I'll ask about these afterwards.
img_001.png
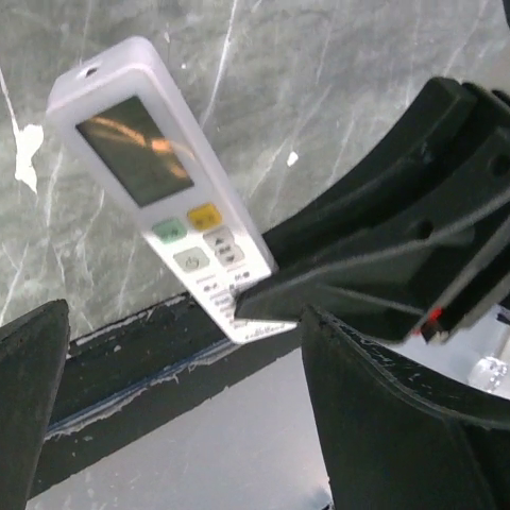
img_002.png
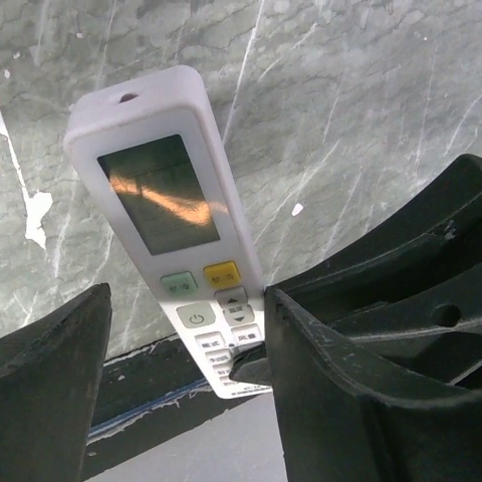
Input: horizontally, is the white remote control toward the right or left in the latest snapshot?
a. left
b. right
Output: a
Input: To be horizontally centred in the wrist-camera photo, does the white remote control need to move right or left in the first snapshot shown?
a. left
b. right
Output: b
